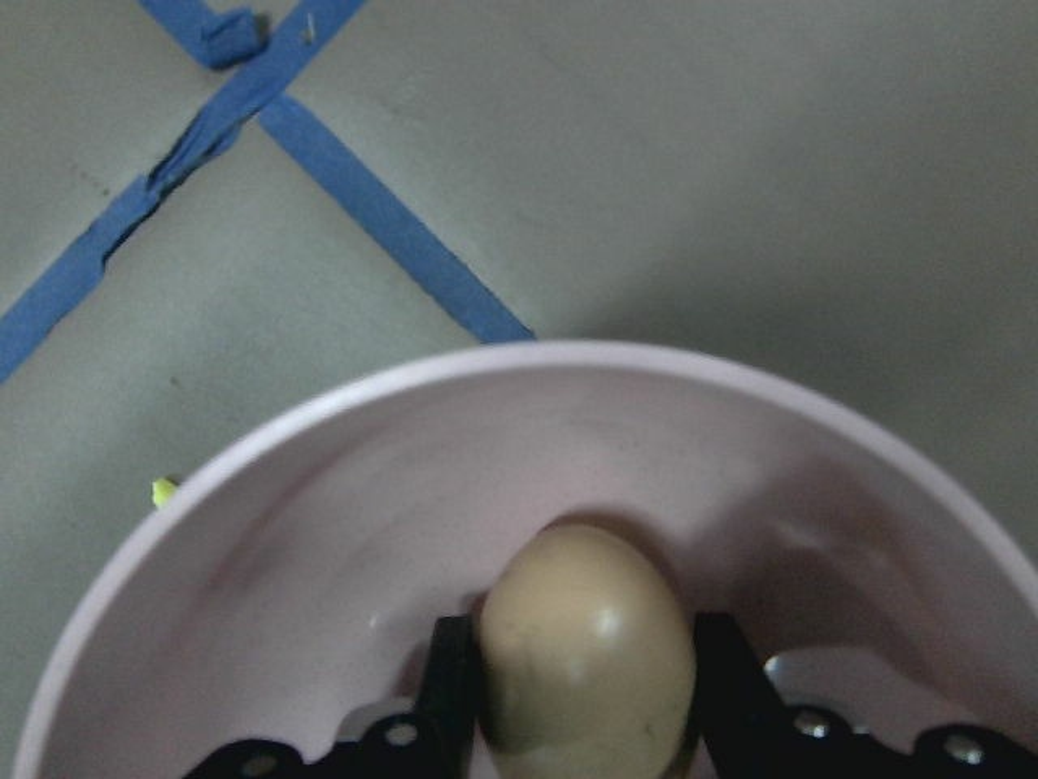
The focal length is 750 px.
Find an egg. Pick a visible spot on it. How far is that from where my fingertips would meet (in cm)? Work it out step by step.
Where the fingertips would meet: at (581, 661), depth ≈ 16.0 cm
Egg: at (581, 628), depth ≈ 13.3 cm
Ahead = object depth − fingertip depth = 13.3 − 16.0 = -2.7 cm
Right of the fingertips ≈ -0.2 cm
Down from the fingertips ≈ -1.6 cm
Straight-line distance = √(ahead² + right² + down²) = √((-2.7)² + (-0.2)² + (-1.6)²) = 3.1 cm
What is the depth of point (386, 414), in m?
0.121
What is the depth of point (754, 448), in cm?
13.3
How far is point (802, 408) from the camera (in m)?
0.119
